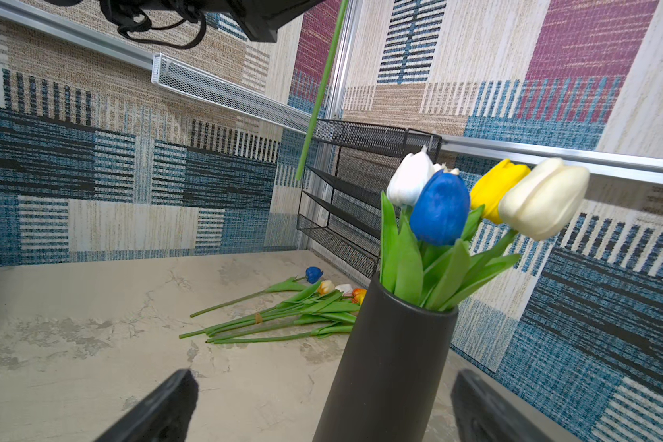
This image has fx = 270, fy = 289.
Which way should the gripper move sideways to back away from the black vase, right or left, from the camera's view?
A: left
B: right
Answer: A
When adding a border on one side to centre the blue tulip near (x=441, y=211), which side gets the border, left or right?
A: left
B: right
Answer: B
To lose sight of the blue tulip near (x=441, y=211) as quickly as possible by panning, which way should the camera go, right or left?
A: left
B: right
Answer: A
If a divider were set up midway between the black vase and the white tulip near (x=539, y=206), which compartment would the white tulip near (x=539, y=206) end up in, from the camera's view: left or right?
A: right
B: left
Answer: A
